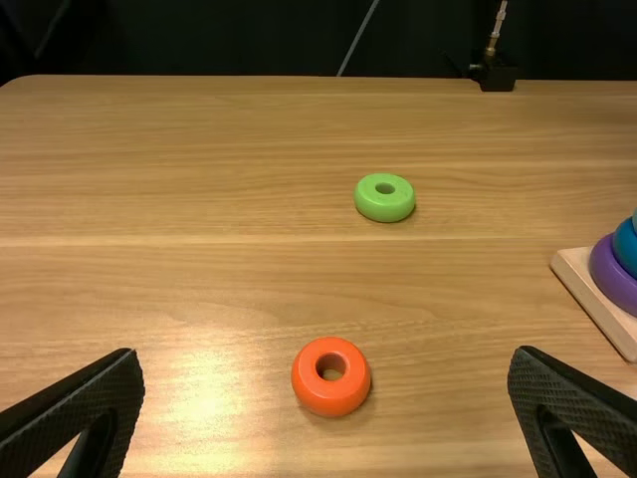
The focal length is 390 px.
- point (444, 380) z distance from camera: 0.227 meters
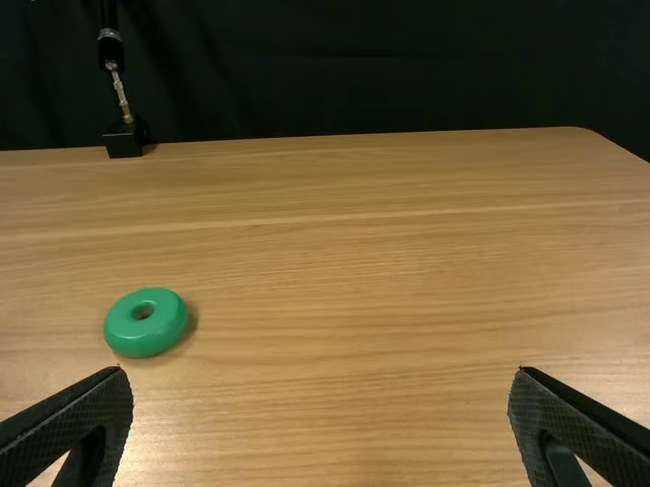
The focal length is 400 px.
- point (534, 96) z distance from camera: 0.665 meters
